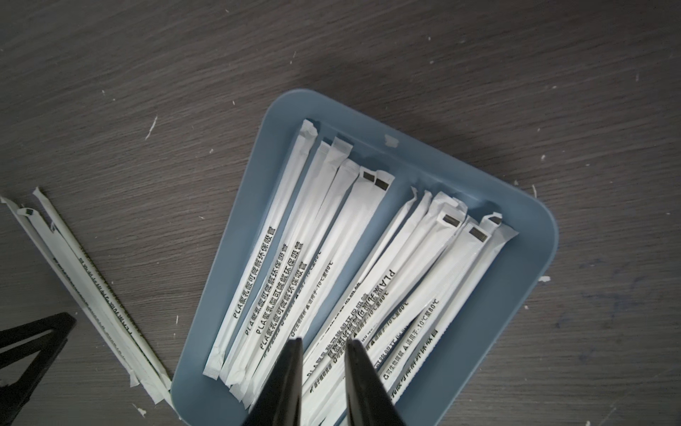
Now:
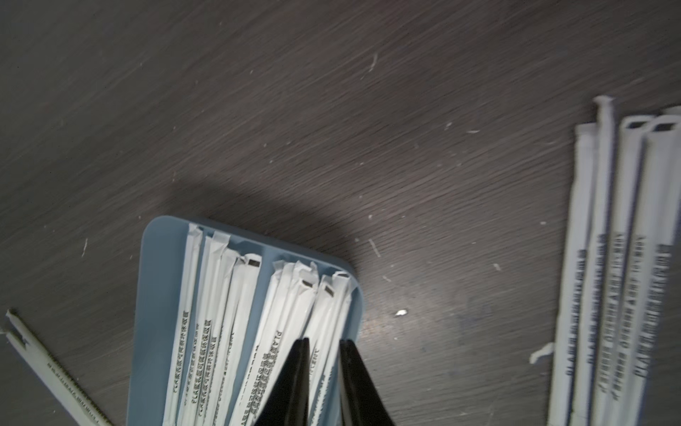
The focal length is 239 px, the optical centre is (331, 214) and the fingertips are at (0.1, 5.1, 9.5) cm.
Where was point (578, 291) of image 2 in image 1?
out of view
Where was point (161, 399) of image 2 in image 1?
[217, 322]
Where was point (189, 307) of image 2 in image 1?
[277, 223]
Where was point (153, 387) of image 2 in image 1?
[215, 308]
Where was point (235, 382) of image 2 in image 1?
[315, 319]
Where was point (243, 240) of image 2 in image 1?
[374, 152]
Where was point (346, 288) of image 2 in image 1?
[497, 235]
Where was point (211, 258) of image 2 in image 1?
[324, 168]
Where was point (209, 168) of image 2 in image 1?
[344, 55]
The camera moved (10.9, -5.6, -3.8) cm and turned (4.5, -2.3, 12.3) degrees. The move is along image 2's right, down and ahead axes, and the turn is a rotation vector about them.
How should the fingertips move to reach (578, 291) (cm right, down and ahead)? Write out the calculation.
Match in image 1: out of view, so can't triangulate
Estimated depth ≈ 17.2 cm
Right of the camera ≈ 17.9 cm
Down from the camera ≈ 5.2 cm
From the fingertips = (right, down, depth) − fingertips = (17.9, 5.2, 17.2) − (0.1, 5.1, 9.5) = (17.8, 0.1, 7.7) cm
Is that point where the fingertips would close? no
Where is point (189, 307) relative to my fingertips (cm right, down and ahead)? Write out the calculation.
Match in image 1: (277, 223)
Lens distortion: small
Corrected for the turn = (277, 223) rotated by (-4.5, 2.3, -12.3) degrees = (292, 252)
Parallax in x = 292 − 189 = 103 px
Pixels from centre = 292 − 331 = -39 px
Depth = (focal length × move right − pixels from centre × move ahead) / parallax = (239 × 10.9 − (-39) × (-3.8)) / 103 = (2605.1 − 148.2) / 103 = 2456.9 / 103 = 23.9 cm
Right of the camera ≈ -14.2 cm
Down from the camera ≈ 8.8 cm
From the fingertips = (right, down, depth) − fingertips = (-14.2, 8.8, 23.9) − (0.1, 5.1, 9.5) = (-14.3, 3.7, 14.4) cm
Is that point where the fingertips would close? no
